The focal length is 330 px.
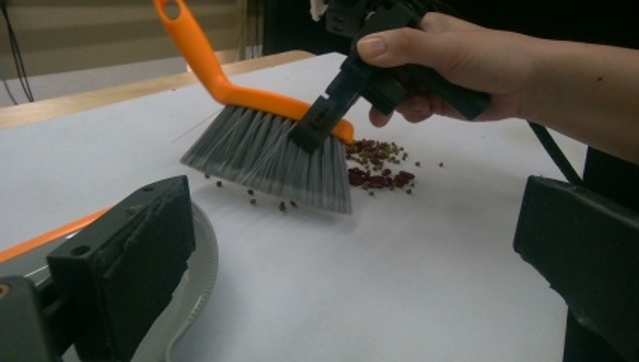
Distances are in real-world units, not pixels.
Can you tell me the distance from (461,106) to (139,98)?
383 millimetres

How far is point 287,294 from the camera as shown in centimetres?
21.2

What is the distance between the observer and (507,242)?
281 millimetres

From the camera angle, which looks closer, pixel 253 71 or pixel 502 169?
pixel 502 169

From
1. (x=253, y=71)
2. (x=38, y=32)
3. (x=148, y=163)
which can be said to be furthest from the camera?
(x=38, y=32)

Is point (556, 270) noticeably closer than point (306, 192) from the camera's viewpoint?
Yes

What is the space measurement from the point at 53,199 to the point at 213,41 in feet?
5.36

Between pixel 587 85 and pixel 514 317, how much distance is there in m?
0.17

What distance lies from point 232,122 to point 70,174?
0.15 metres

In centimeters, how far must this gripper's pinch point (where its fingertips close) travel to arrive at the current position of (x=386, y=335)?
12.6

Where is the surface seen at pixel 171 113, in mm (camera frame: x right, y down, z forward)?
(-179, -81, 396)

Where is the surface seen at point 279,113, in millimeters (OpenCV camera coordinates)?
(-30, -52, 259)

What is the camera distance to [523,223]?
86mm

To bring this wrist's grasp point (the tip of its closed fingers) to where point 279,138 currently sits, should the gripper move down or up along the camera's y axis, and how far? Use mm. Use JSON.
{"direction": "up", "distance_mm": 40}

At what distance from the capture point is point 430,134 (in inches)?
17.36

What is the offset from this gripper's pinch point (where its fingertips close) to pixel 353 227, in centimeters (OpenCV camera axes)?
(1.9, 3.2, 16.0)

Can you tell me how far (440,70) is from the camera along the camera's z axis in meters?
0.23

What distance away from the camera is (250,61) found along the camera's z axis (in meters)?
0.64

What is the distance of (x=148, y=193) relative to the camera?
3.07 inches

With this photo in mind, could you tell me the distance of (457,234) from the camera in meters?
0.28

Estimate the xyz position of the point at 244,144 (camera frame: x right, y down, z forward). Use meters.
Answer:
(-0.058, -0.029, 0.260)

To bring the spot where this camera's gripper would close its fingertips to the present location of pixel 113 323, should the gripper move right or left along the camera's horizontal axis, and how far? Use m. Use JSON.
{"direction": "left", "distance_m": 0.048}

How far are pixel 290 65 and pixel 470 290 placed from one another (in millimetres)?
510

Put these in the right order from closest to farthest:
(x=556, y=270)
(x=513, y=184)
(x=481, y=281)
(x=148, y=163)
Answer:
(x=556, y=270), (x=481, y=281), (x=148, y=163), (x=513, y=184)

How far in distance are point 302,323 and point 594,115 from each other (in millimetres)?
259

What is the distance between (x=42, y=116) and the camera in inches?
14.94

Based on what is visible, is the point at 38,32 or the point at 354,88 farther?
the point at 38,32
